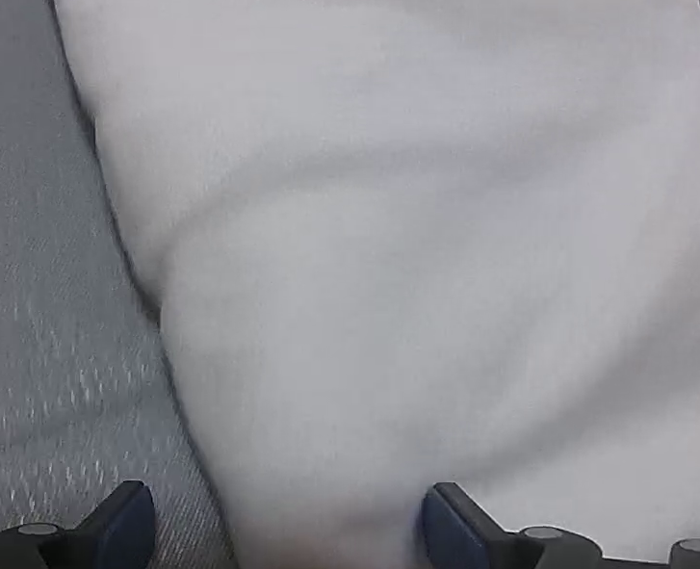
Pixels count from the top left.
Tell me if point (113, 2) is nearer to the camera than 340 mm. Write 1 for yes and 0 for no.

1

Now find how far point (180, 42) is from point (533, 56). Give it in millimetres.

102 mm

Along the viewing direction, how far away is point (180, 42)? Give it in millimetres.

176 mm

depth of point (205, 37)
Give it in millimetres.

177 mm

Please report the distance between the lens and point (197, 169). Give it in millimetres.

168 mm

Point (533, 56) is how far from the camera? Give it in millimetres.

203 mm

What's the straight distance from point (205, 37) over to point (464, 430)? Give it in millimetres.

119 mm

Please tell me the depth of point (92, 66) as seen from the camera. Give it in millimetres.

178 mm

